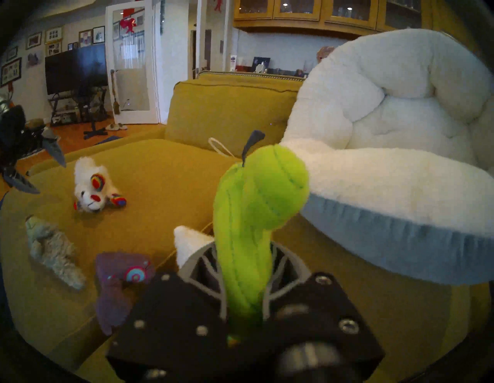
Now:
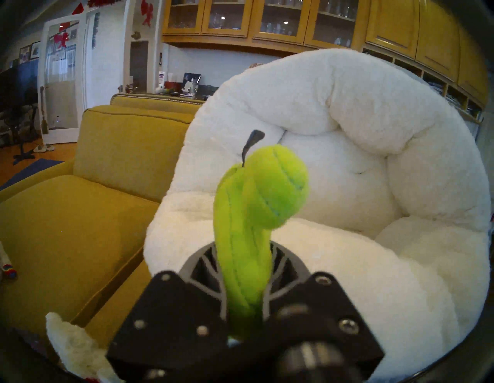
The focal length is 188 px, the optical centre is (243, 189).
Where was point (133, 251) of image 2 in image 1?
hidden
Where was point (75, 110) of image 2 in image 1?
[146, 94]
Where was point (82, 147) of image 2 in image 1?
[173, 115]
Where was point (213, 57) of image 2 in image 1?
[283, 40]
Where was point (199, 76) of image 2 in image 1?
[269, 59]
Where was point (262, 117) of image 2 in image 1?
[373, 78]
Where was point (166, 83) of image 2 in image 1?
[237, 66]
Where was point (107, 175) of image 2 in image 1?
[202, 138]
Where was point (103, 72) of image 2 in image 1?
[172, 58]
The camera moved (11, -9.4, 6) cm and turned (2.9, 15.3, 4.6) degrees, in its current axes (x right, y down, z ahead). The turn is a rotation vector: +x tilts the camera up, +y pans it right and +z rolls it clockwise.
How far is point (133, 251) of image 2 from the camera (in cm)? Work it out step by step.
In image 1: hidden, so can't triangulate
Depth ≈ 38.7 cm
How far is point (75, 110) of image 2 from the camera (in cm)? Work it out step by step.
In image 1: (146, 94)
Lens distortion: too large to triangulate
Depth ≈ 248.6 cm
